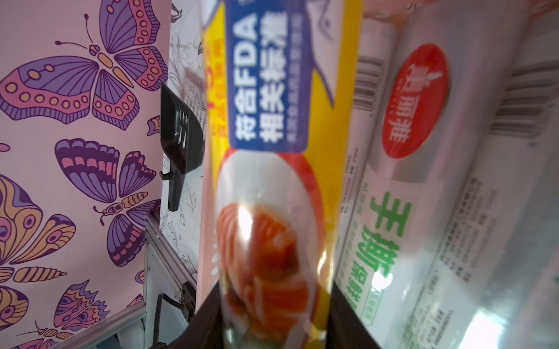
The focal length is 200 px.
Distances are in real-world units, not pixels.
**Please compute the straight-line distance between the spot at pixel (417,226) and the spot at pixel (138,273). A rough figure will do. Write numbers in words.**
Twenty-seven inches.

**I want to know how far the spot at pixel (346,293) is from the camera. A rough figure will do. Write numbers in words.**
Five inches.

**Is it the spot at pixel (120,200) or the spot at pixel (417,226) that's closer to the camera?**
The spot at pixel (417,226).

